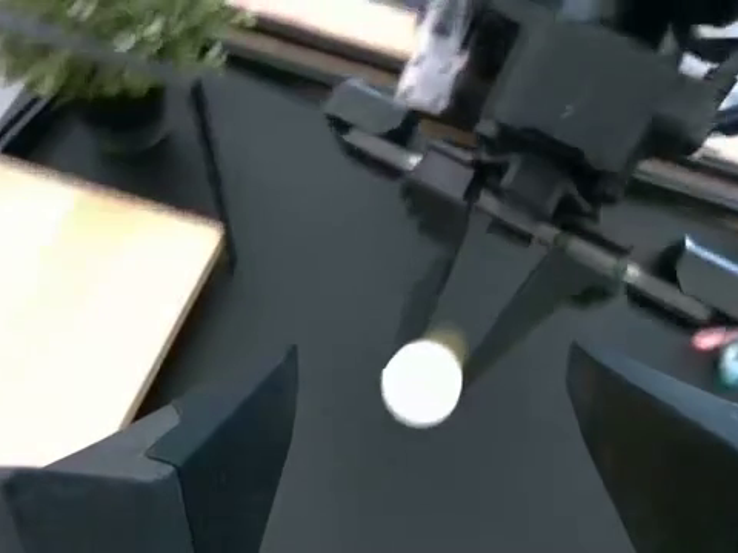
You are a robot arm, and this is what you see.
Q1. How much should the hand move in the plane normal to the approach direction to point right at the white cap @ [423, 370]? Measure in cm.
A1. right: 0.3 cm and down: 3.2 cm

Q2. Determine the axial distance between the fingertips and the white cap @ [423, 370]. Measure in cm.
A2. roughly 5.4 cm

